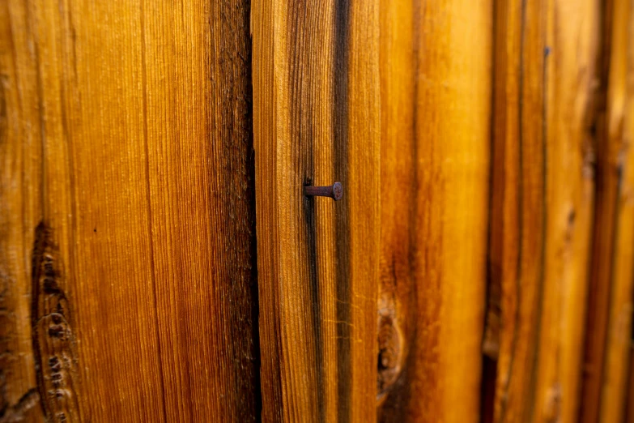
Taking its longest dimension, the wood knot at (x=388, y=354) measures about 0.042 m.
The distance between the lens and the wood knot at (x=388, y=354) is 0.240 m.
